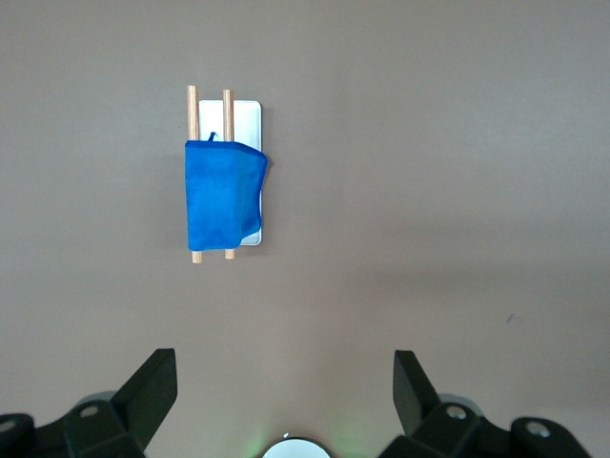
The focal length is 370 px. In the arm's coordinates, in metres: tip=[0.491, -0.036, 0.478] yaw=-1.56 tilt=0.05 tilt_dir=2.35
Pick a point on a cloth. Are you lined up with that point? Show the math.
Cloth: at (223, 171)
Going straight down, the gripper lands at: (312, 234)
Offset right in the image: about -0.120 m
Offset up in the image: about 0.106 m
Image right, in the arm's axes = (cos(yaw), sin(yaw)) = (cos(-1.56), sin(-1.56)) = (0.011, -1.000)
Image up, in the arm's axes = (-sin(yaw), cos(yaw)) = (1.000, 0.011)
Move = offset right * image right + offset up * image up = -0.120 * (0.011, -1.000) + 0.106 * (1.000, 0.011) = (0.105, 0.121) m
Target = tip + move = (0.491, -0.036) + (0.105, 0.121) = (0.596, 0.085) m
Distance to move = sqrt(0.105^2 + 0.121^2) = 0.160 m
Lined up (within 0.02 m)? 0.160 >= 0.02, so no
